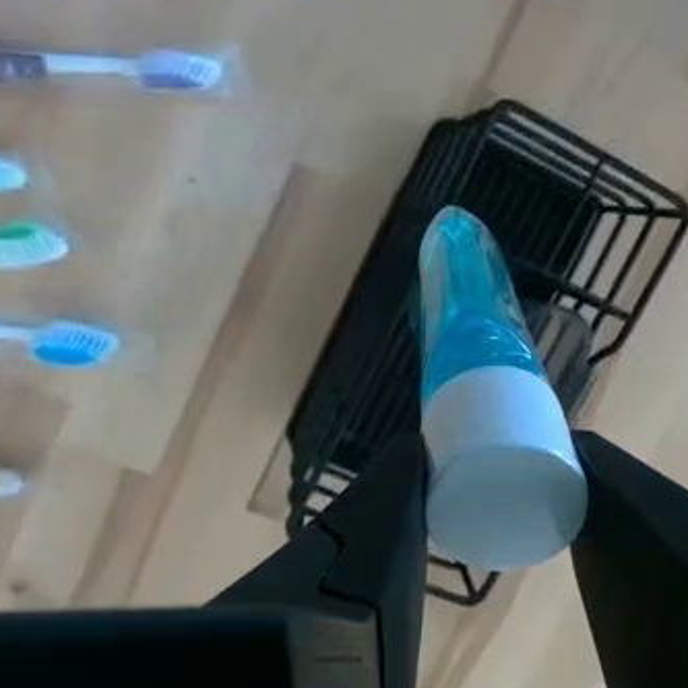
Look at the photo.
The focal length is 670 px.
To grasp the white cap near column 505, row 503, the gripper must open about 19mm.
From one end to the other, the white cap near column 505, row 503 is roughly 29mm.
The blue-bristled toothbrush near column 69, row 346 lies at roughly 273mm from the camera.
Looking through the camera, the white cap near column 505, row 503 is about 90mm away.
